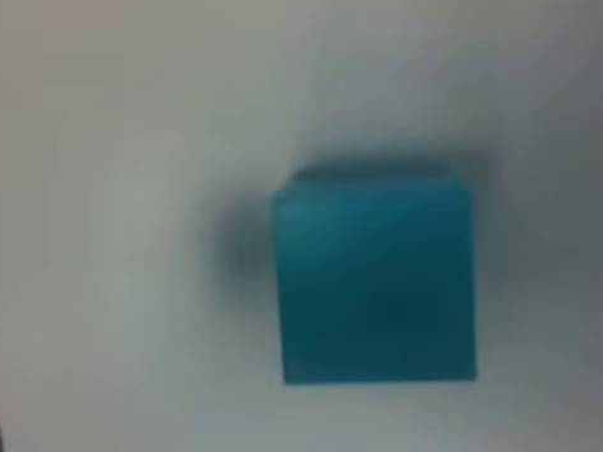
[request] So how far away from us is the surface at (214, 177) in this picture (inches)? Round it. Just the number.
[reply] 8
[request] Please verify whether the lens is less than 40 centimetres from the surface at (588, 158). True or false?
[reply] True.
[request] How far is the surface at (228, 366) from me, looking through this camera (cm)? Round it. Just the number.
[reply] 20
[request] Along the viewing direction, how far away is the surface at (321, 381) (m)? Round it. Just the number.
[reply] 0.16
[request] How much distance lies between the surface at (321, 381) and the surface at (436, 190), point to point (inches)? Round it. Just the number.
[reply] 2
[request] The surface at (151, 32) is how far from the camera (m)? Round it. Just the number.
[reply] 0.19
